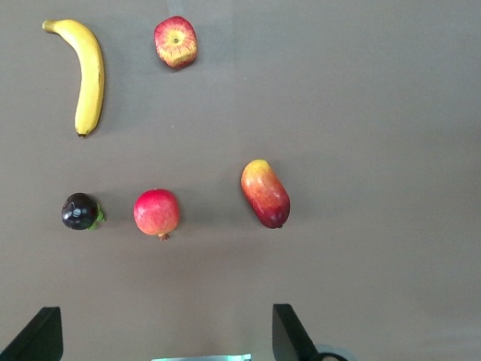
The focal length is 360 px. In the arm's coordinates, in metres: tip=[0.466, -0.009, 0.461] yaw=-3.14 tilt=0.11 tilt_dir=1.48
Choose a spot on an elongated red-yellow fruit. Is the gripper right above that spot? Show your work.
Elongated red-yellow fruit: at (264, 190)
Spot straight below the gripper: (188, 161)
Error right in the picture ≈ 0.124 m
Error up in the picture ≈ -0.043 m
Picture right, in the arm's axes = (cos(yaw), sin(yaw)) = (cos(-3.14), sin(-3.14)) = (-1.000, -0.002)
Picture up, in the arm's axes = (-sin(yaw), cos(yaw)) = (0.002, -1.000)
Move = error right × picture right + error up × picture up = 0.124 × (-1.000, -0.002) + (-0.043) × (0.002, -1.000) = (-0.124, 0.043) m
New position = tip + move = (0.466, -0.009) + (-0.124, 0.043) = (0.342, 0.034) m
Length of the move = √((-0.124)² + 0.043²) = 0.131 m
Lined up (within 0.02 m)? 0.131 ≥ 0.02, so no
